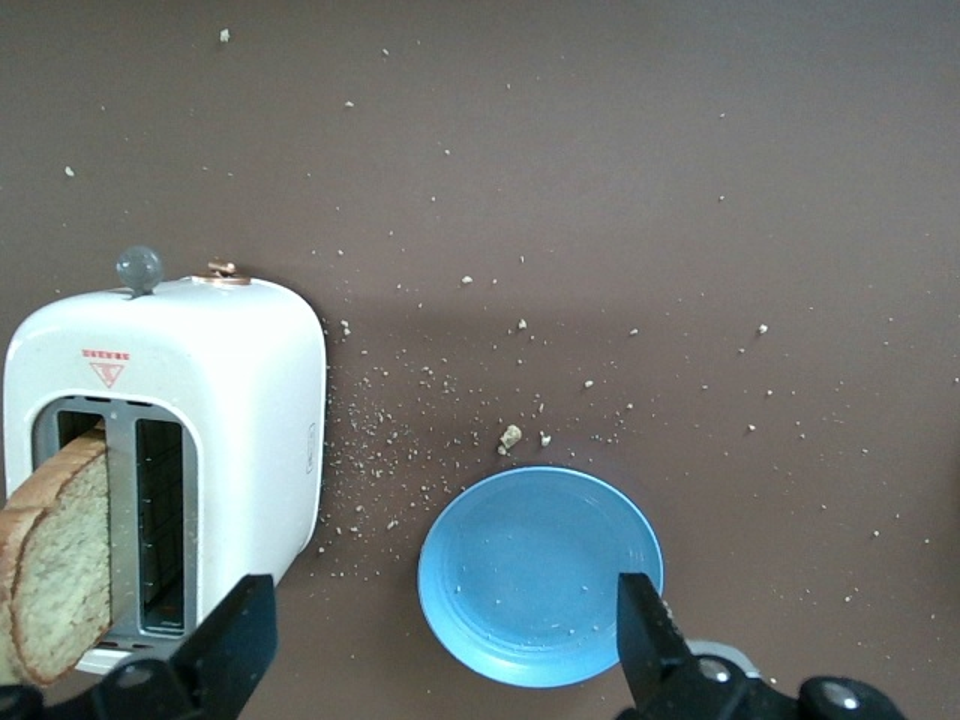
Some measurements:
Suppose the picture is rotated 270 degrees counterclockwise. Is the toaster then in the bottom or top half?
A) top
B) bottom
A
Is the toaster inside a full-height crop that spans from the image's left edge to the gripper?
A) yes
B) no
A
